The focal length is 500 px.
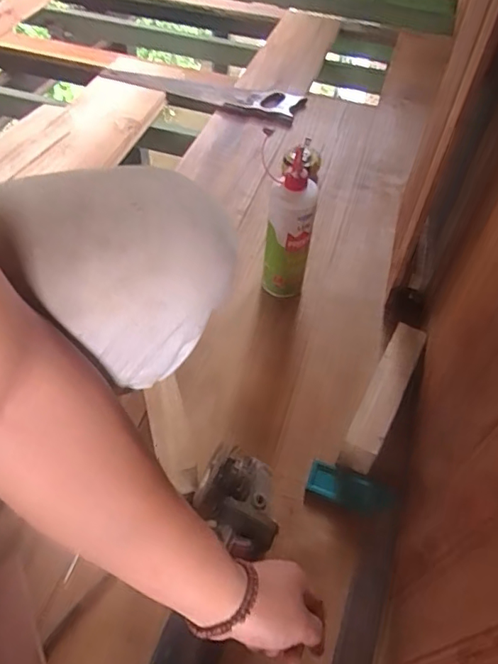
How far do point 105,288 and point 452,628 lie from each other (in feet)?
1.078

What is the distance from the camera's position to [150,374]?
358 mm

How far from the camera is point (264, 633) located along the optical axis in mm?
392

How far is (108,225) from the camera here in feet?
1.004

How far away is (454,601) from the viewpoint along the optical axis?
36.0 centimetres

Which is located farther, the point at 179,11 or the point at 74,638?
the point at 179,11

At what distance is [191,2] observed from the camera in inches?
58.85

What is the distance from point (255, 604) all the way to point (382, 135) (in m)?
1.043

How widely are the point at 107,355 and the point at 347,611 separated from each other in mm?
373

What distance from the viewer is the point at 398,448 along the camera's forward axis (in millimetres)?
634

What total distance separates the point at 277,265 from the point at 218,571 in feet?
1.539

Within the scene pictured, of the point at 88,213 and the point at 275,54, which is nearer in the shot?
the point at 88,213

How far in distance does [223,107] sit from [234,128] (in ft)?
0.215

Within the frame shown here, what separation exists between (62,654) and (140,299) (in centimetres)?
38.7

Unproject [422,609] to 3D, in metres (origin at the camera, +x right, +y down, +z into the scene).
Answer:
(0.144, 0.230, 0.417)

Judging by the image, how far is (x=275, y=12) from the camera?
1501mm

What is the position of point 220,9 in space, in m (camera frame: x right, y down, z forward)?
(-0.085, -0.955, 1.493)

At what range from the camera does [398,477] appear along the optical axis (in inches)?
23.62

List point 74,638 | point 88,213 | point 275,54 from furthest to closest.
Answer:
point 275,54, point 74,638, point 88,213

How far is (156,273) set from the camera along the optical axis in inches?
11.97

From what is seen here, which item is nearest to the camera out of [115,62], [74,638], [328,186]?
[74,638]

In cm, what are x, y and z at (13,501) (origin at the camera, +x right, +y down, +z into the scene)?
(-14.2, 10.2, 30.4)

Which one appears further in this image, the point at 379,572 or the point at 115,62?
the point at 115,62
